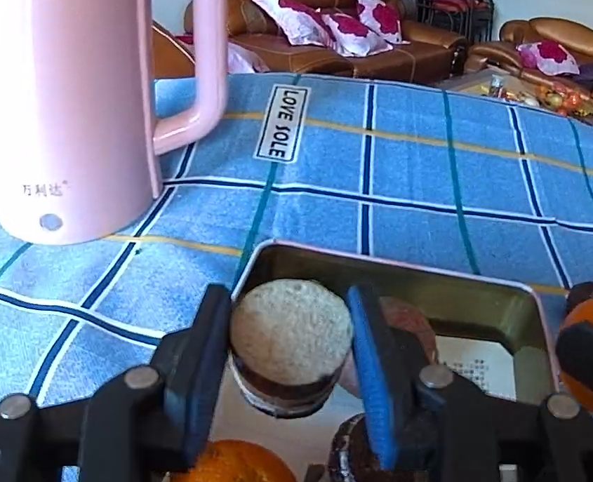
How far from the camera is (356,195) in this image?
33.2 centimetres

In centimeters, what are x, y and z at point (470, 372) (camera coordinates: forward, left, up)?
(21.1, -9.3, -7.3)

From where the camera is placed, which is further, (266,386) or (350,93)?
(350,93)

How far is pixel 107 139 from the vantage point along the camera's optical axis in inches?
10.03

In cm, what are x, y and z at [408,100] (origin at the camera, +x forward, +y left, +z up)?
(39.8, -11.1, 13.7)

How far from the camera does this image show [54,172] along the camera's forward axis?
24.1 centimetres

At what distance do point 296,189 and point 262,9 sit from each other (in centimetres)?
218.1

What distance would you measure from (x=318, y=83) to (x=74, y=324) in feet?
1.04

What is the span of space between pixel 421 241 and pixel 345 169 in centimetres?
9.2

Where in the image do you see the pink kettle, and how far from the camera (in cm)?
[70,72], 21.7 cm

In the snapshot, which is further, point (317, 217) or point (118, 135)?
point (317, 217)

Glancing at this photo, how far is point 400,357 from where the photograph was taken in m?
0.09

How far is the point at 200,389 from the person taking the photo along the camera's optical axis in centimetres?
8.2

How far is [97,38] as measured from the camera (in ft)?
0.71

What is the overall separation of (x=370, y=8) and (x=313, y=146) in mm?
2867

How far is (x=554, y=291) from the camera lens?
0.872 feet

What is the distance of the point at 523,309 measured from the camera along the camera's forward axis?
0.666 ft

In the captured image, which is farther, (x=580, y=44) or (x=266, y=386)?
(x=580, y=44)
